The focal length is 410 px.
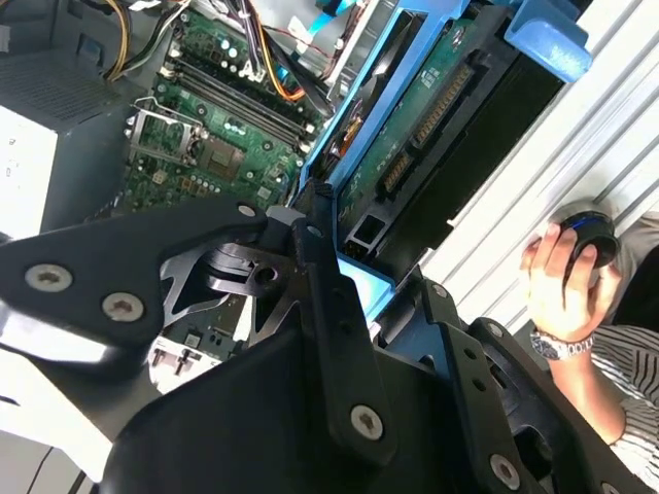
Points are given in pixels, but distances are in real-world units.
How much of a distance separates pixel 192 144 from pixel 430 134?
369 mm

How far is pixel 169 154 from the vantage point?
439 millimetres

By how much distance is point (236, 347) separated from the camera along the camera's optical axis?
41.2 cm

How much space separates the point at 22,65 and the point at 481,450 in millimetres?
428

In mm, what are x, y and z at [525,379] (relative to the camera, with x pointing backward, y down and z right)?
(-103, 34, 50)

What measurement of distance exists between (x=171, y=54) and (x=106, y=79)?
3.00 inches

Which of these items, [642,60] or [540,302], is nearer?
[642,60]

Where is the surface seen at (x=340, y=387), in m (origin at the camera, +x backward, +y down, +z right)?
(-0.068, 0.024, 0.002)

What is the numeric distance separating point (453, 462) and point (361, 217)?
7.3 centimetres

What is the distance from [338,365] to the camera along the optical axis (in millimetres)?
72

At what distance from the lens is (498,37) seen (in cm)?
10.2

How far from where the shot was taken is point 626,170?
43.9 centimetres

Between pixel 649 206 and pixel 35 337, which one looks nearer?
pixel 35 337

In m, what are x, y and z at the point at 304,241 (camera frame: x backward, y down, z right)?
(-0.113, -0.001, -0.006)

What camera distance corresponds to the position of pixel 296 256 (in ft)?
0.359

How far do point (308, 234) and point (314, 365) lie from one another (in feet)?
0.169

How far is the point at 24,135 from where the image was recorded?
0.961 ft

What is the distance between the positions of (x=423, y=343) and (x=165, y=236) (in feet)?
0.224

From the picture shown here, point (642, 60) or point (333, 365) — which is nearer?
point (333, 365)

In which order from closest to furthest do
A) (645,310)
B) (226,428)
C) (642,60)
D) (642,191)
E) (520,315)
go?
(226,428), (642,60), (642,191), (520,315), (645,310)

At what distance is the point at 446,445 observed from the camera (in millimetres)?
75

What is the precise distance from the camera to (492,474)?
0.066 meters

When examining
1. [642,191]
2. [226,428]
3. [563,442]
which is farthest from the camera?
[642,191]
